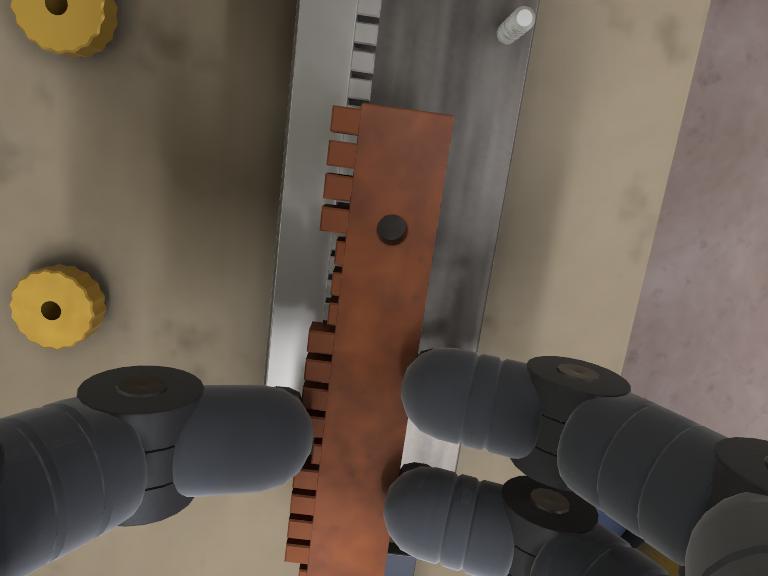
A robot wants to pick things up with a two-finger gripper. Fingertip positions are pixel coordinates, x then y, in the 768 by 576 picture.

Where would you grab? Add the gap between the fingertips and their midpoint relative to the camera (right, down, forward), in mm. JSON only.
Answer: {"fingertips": [[28, 236], [107, 362]], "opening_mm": 51, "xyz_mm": [-111, 5, 201]}

